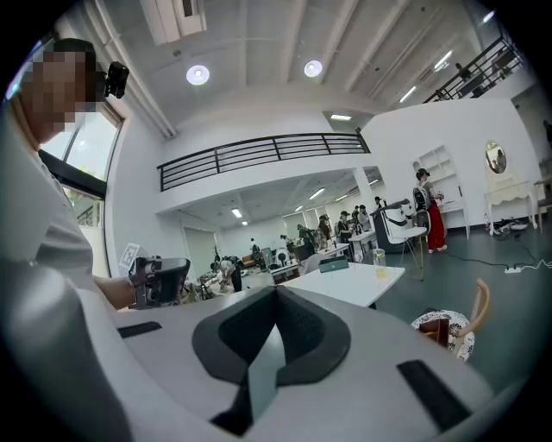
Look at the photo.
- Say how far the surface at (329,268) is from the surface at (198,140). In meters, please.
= 4.07
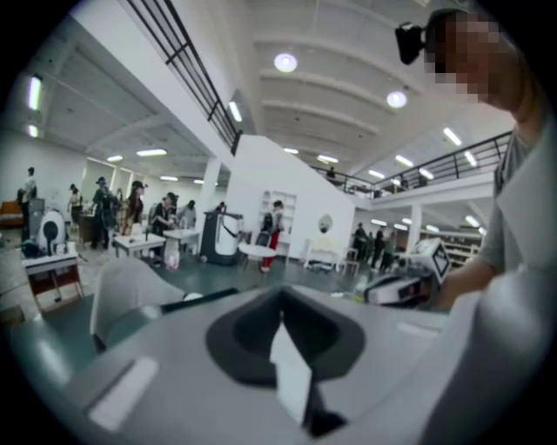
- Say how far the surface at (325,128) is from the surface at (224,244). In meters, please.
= 6.44
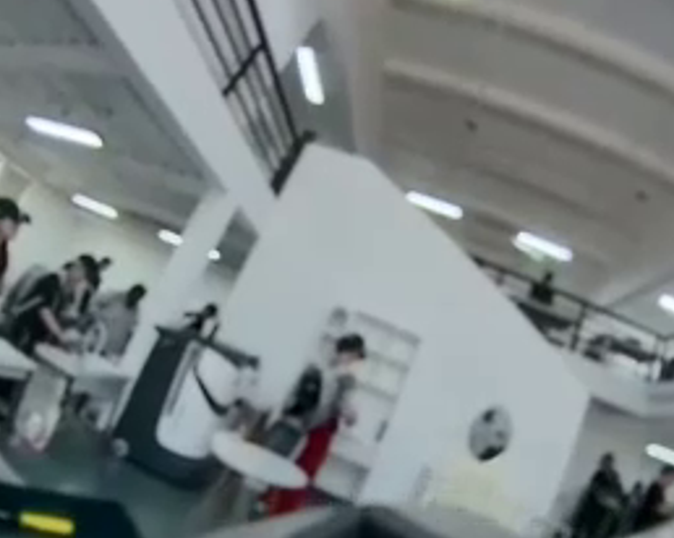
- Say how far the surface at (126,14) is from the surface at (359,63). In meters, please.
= 3.86
